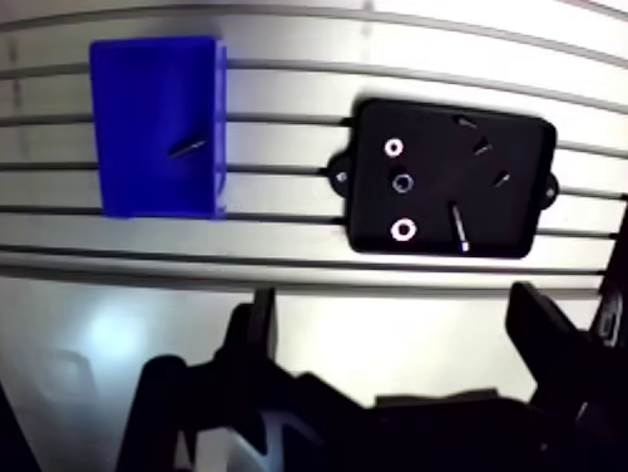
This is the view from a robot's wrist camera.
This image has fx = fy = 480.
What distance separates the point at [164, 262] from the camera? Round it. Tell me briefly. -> It's about 0.49 meters away.
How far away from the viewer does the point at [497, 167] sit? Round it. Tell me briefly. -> The point at [497, 167] sits about 0.45 meters away.
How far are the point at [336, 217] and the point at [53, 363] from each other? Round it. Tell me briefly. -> They're about 0.41 meters apart.
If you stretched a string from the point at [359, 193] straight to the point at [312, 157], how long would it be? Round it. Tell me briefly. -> About 0.06 meters.
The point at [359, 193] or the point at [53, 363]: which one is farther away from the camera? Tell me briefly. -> It would be the point at [53, 363].
